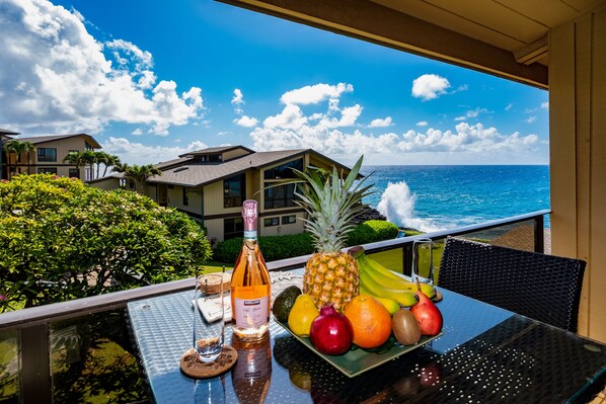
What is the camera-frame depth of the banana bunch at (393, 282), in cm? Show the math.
Opposite edges: (350, 252), (435, 299)
Actual span parallel to the image plane ~ 34.3 cm
Apparent span = sqrt((435 - 350)**2 + (299 - 252)**2) = 97 px
Focal length ~ 320 px
Depth = focal length * actual span / apparent span = 320 * 34.3 / 97 = 113.2 cm
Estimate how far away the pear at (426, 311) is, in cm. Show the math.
Opposite edges: (416, 282), (440, 332)
Actual span parallel to the image plane ~ 15.0 cm
Apparent span = sqrt((440 - 416)**2 + (332 - 282)**2) = 55 px
Depth = focal length * actual span / apparent span = 320 * 15.0 / 55 = 87.3 cm
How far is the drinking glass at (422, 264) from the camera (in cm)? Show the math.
Opposite edges: (422, 238), (422, 283)
Actual span parallel to the image plane ~ 18.0 cm
Apparent span = 283 - 238 = 45 px
Depth = focal length * actual span / apparent span = 320 * 18.0 / 45 = 128.0 cm
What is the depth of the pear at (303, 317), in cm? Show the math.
Opposite edges: (311, 297), (294, 334)
Actual span parallel to the image plane ~ 10.9 cm
Apparent span = sqrt((311 - 294)**2 + (334 - 297)**2) = 41 px
Depth = focal length * actual span / apparent span = 320 * 10.9 / 41 = 85.1 cm
